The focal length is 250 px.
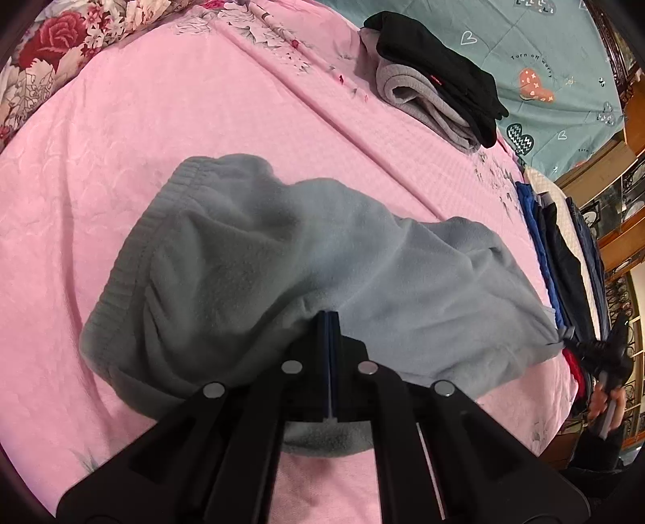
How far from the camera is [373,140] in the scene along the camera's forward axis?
0.23 meters

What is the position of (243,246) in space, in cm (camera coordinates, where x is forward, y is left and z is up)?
(10.3, 3.4, 0.4)

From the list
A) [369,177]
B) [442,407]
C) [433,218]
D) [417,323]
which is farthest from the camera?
[433,218]

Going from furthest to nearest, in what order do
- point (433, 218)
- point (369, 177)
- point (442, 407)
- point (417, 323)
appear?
1. point (433, 218)
2. point (369, 177)
3. point (417, 323)
4. point (442, 407)

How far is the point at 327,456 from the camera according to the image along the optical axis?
3.68 inches

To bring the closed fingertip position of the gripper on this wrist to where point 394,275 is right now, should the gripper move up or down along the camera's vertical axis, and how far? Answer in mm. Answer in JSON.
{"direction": "up", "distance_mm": 22}

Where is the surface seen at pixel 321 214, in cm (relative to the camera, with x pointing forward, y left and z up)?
(13.9, 0.1, 2.4)

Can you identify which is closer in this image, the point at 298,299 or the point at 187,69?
the point at 298,299

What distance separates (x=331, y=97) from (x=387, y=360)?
0.26m

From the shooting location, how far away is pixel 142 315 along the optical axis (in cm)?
8.2

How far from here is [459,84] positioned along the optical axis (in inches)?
9.81

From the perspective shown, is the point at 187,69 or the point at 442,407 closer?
the point at 442,407

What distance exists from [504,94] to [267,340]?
820 millimetres

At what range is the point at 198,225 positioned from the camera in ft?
0.31

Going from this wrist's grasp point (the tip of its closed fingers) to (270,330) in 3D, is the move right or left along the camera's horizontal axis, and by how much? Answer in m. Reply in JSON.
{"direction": "left", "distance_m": 0.022}

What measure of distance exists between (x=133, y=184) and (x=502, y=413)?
0.35 metres

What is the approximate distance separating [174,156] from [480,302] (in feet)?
0.92

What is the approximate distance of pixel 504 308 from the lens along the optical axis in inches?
8.94

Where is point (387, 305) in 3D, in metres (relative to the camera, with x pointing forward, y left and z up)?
(0.146, -0.040, -0.030)

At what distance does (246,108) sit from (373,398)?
0.700ft

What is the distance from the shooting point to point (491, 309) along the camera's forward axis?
0.690ft

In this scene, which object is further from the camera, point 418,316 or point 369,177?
point 369,177

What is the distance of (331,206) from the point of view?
0.486 ft

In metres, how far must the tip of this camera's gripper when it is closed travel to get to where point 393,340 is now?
0.05

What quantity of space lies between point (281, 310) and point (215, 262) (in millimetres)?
37

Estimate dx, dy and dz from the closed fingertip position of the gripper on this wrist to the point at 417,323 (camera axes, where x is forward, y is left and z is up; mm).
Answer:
(21, -63, -10)

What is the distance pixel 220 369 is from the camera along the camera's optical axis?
3.66 inches
